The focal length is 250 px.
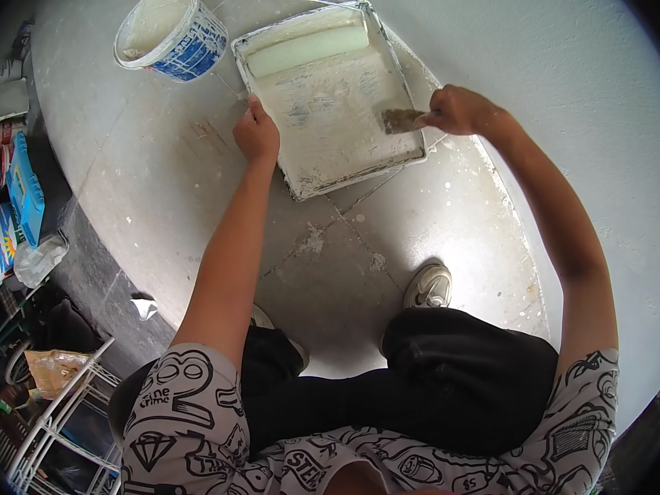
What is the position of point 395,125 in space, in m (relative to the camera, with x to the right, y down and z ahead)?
(0.122, -0.223, 0.415)

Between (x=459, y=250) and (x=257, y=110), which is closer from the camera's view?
(x=257, y=110)

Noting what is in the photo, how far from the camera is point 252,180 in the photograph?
36.6cm

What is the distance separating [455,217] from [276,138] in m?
0.417

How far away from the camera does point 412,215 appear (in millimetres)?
527

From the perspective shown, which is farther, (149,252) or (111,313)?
(111,313)

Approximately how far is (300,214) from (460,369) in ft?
1.387

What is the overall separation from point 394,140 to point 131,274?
801mm

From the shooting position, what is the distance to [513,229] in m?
0.537

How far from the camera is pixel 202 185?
0.508 metres

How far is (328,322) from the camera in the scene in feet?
2.066

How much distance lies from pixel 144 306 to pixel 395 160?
81.3 cm

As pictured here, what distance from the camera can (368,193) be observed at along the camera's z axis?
51.1 centimetres

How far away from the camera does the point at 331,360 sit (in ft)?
2.224

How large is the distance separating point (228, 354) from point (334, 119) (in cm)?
43.0

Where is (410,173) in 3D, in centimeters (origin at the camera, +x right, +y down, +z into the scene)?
(17.0, -15.4, 49.9)

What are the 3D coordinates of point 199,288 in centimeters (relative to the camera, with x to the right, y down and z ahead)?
(-15.7, 5.0, 27.4)

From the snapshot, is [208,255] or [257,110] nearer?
[208,255]

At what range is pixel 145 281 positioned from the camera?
60.1cm

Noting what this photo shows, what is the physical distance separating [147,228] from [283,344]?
18.24 inches

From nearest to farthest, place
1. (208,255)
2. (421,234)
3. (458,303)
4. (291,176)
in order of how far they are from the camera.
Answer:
1. (208,255)
2. (291,176)
3. (421,234)
4. (458,303)

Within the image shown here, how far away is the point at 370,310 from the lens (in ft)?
2.012

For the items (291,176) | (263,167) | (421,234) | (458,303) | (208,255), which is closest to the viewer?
(208,255)
